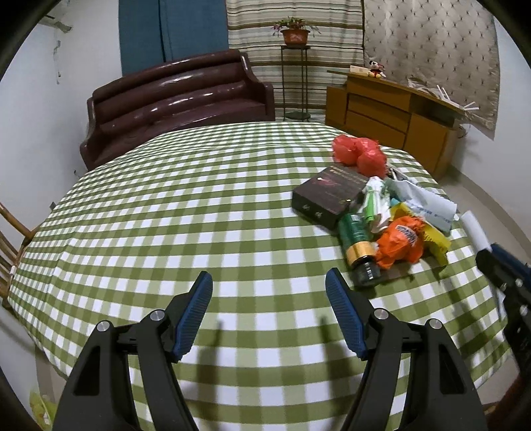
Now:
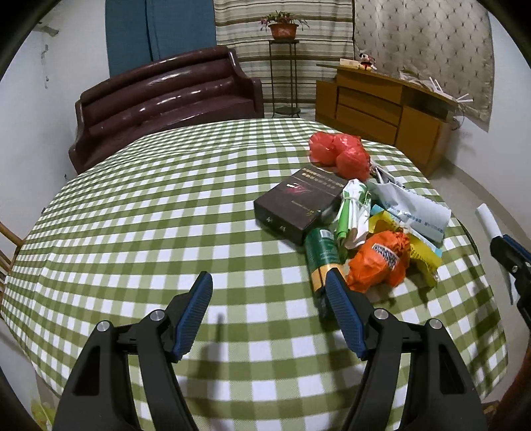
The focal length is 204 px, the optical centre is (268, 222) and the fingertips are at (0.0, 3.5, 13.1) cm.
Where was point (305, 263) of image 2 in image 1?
[338, 243]
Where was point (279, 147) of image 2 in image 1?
[304, 148]
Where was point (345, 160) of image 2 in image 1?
[366, 160]
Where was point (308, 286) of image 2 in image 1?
[342, 263]
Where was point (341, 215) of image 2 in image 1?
[368, 204]
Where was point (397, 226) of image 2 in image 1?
[413, 215]
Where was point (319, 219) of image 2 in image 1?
[347, 208]
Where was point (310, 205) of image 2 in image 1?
[340, 195]
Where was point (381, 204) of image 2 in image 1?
[398, 198]
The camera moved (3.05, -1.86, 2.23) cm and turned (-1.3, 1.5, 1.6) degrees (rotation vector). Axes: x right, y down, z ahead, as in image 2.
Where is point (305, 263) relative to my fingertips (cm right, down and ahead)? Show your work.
Same point in image 1: (338, 243)
Lens distortion: too large to triangulate
Depth by eye ≈ 16.1 cm
Right of the camera = (x - centre x) * depth / focal length = (305 - 268) * 16.1 / 204 = 2.9 cm
Down from the camera = (y - centre y) * depth / focal length = (263 - 222) * 16.1 / 204 = 3.2 cm
From the fingertips = (right, down, depth) - fingertips = (2.9, 3.2, 16.1) - (0.0, 3.5, 13.1) = (2.9, -0.3, 3.0) cm
Is that point where the fingertips would close? no
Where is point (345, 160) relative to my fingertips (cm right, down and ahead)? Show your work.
Same point in image 1: (366, 160)
Lens distortion: too large to triangulate
Depth by eye ≈ 21.4 cm
Right of the camera ≈ 8.8 cm
Down from the camera ≈ -7.1 cm
From the fingertips = (right, down, depth) - fingertips = (8.8, -7.1, 21.4) - (0.0, 3.5, 13.1) = (8.8, -10.6, 8.3) cm
Is that point where the fingertips would close? no
